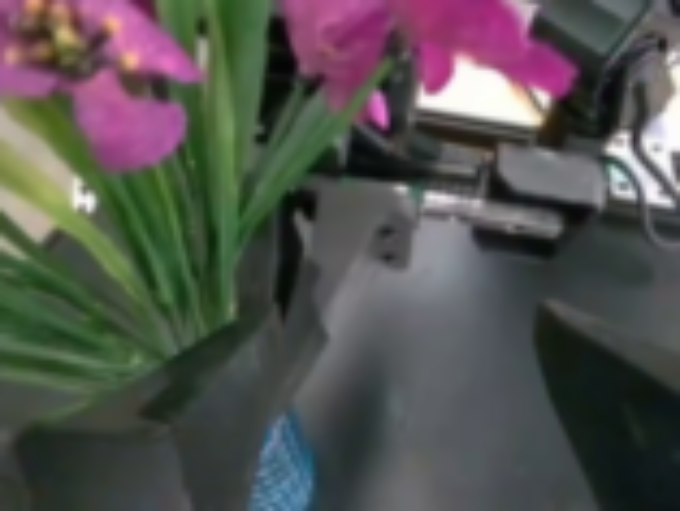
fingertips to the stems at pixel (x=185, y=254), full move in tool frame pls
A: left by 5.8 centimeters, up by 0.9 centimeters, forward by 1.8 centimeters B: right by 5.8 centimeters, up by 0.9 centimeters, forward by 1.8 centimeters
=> A
